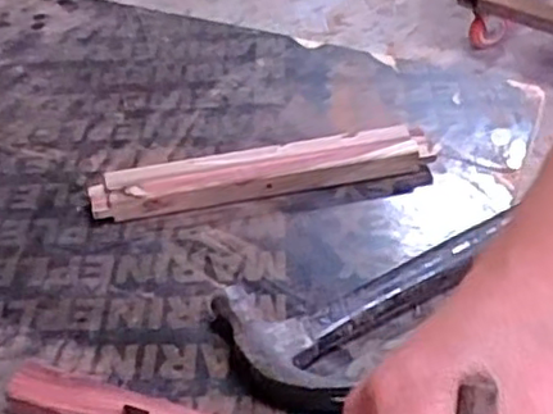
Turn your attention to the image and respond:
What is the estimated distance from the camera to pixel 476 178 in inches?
28.88

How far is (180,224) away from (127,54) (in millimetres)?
275

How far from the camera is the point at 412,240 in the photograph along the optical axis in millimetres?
681

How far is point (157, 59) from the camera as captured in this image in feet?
2.89

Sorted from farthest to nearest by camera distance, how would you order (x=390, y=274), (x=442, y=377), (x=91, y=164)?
(x=91, y=164)
(x=390, y=274)
(x=442, y=377)

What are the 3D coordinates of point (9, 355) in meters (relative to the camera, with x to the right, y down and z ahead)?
(-0.205, 0.114, 0.616)

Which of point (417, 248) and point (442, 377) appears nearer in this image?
point (442, 377)

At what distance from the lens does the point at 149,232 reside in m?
0.70

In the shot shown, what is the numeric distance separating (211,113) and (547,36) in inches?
55.51

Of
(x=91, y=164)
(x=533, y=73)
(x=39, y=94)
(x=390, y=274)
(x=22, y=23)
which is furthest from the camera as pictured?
(x=533, y=73)

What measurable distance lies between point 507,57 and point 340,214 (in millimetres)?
1456

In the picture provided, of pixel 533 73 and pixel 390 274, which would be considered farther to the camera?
pixel 533 73

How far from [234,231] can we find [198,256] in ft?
0.13

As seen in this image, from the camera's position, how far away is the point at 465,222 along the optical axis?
0.69 m

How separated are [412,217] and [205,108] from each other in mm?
249

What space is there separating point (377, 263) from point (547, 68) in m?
1.48

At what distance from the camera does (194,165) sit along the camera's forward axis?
0.71 meters

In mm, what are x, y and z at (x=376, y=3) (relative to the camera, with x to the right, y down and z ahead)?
(295, -601, 2308)

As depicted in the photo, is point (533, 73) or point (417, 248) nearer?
point (417, 248)

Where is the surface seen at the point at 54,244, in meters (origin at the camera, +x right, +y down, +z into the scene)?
(-0.193, 0.032, 0.694)

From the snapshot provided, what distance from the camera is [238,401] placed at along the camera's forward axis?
581 millimetres

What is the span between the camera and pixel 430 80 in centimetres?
83.2

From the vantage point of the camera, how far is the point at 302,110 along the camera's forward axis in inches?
31.88
